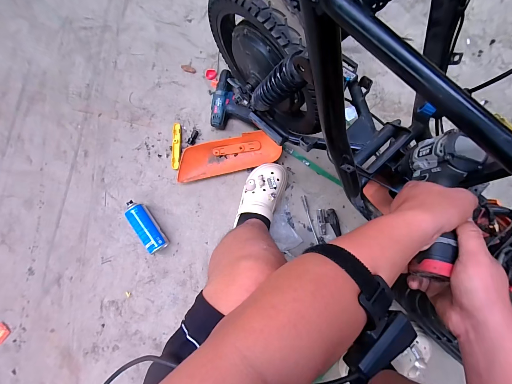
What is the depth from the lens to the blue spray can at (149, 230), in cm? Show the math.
Edges: (129, 201), (160, 249)
Actual size across the view ~ 18.2 cm
Size in pixels = sqrt((160 - 129)**2 + (249 - 201)**2) = 57 px
Focal length ~ 250 px
Depth = focal length * actual size / size in pixels = 250 * 18.2 / 57 = 79.8 cm
